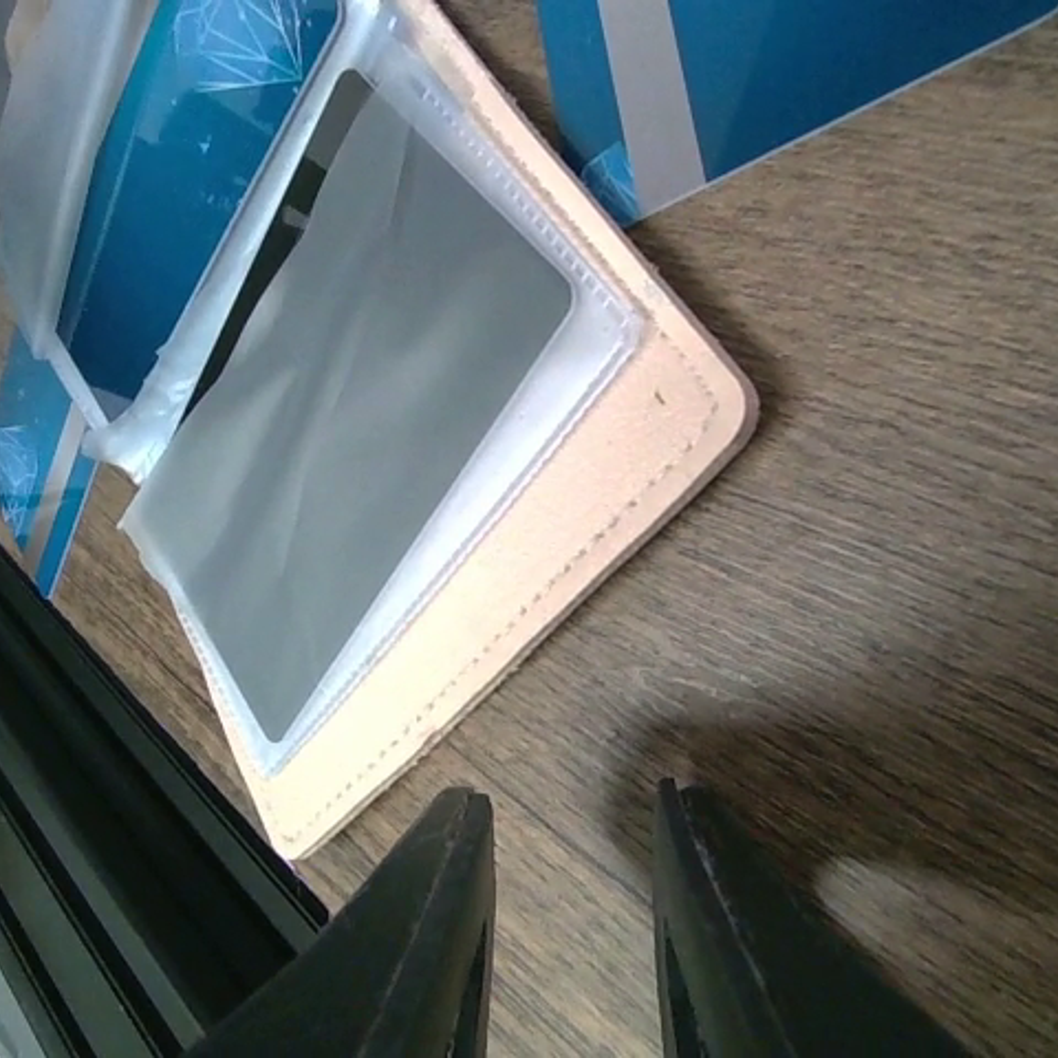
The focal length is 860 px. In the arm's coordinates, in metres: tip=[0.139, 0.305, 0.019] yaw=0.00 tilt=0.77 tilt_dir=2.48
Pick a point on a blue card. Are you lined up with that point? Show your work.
Blue card: at (675, 89)
Going straight down, the gripper lands at: (625, 816)
Gap right in the picture ≈ 0.009 m
Gap up in the picture ≈ 0.084 m
Picture right, in the arm's axes = (cos(yaw), sin(yaw)) = (cos(0.00), sin(0.00)) = (1.000, 0.000)
Picture up, in the arm's axes = (-sin(yaw), cos(yaw)) = (0.000, 1.000)
Move = gap right * picture right + gap up * picture up = 0.009 * (1.000, 0.000) + 0.084 * (0.000, 1.000) = (0.009, 0.084) m
New position = tip + move = (0.139, 0.305) + (0.009, 0.084) = (0.148, 0.389) m
Length of the move = sqrt(0.009^2 + 0.084^2) = 0.084 m
Lined up (within 0.02 m)? 0.084 >= 0.02, so no
